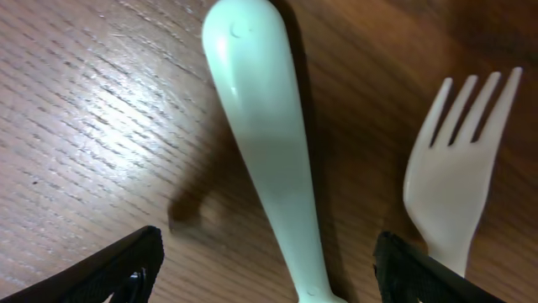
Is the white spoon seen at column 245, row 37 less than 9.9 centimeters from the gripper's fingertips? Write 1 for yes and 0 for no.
1
